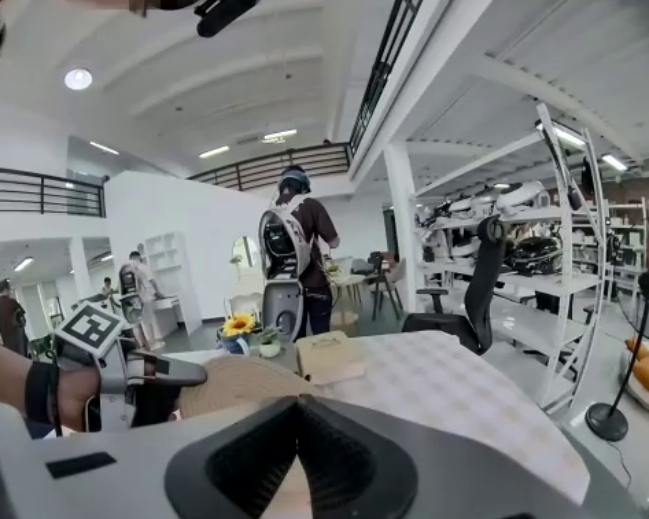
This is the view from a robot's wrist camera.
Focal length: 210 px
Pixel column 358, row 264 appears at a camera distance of 4161 mm.
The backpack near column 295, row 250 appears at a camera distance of 1214 mm.
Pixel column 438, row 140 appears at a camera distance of 3127 mm.
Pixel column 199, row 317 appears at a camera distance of 3476 mm.
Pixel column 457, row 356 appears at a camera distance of 490 mm.
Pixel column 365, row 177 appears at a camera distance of 4138 mm.
